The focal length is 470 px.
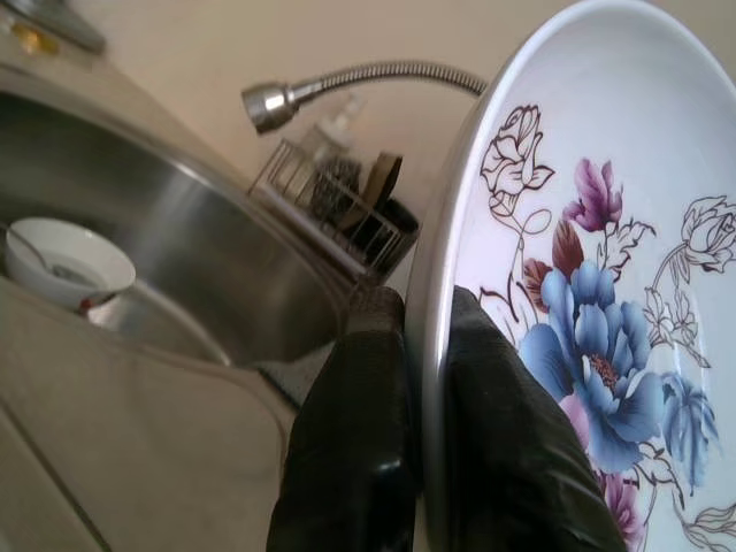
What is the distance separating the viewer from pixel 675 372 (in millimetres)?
165

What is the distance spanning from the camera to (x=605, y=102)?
14.0cm

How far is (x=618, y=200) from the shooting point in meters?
0.15

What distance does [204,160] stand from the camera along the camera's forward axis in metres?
0.62

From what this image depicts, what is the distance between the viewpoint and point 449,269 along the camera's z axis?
0.07 metres

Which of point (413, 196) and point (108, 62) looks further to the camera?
point (108, 62)

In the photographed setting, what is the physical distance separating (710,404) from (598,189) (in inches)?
3.67

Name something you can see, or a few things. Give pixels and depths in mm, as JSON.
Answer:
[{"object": "floral plate", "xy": [587, 265], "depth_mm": 146}]

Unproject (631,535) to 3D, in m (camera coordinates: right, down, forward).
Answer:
(0.079, 0.080, 0.139)

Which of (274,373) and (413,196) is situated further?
(413,196)

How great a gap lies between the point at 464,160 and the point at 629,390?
0.378ft

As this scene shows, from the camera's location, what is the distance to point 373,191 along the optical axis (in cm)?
54.1

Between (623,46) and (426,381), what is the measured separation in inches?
4.52

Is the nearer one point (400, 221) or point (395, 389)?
point (395, 389)

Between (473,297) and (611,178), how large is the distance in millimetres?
100

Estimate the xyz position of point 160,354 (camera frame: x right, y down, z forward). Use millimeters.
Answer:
(-107, 43, 237)

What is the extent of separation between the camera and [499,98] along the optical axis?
84 mm

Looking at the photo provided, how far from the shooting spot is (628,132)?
151 millimetres
